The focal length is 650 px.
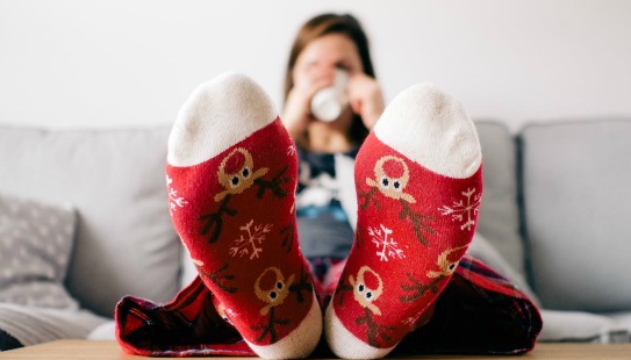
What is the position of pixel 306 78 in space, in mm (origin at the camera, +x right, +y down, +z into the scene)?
(-17, -183, 1172)

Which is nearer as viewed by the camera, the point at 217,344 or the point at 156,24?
the point at 217,344

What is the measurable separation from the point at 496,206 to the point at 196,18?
790 millimetres

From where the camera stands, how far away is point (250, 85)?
545 mm

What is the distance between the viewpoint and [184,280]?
46.7 inches

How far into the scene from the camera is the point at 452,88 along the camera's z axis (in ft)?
4.82

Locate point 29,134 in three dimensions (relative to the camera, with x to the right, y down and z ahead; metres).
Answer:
(-0.55, -0.09, 1.26)

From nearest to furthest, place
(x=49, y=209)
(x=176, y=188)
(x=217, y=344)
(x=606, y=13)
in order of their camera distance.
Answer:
(x=176, y=188)
(x=217, y=344)
(x=49, y=209)
(x=606, y=13)

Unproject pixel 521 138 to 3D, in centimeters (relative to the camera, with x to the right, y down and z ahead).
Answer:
(42, -8, 132)

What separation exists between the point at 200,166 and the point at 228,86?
75 millimetres

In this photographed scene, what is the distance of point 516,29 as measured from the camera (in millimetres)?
1467

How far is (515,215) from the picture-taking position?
1245 millimetres

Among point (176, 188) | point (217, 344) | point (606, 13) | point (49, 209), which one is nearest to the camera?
point (176, 188)

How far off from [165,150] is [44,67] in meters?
0.49

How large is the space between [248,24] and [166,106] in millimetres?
262

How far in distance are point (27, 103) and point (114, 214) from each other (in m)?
0.52

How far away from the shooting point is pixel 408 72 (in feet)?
4.81

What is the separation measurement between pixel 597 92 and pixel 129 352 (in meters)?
1.22

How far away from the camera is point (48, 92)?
152 cm

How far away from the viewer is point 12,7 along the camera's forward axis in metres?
1.52

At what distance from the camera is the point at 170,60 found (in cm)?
150

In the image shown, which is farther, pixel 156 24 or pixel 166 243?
pixel 156 24

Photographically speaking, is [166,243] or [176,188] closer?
[176,188]
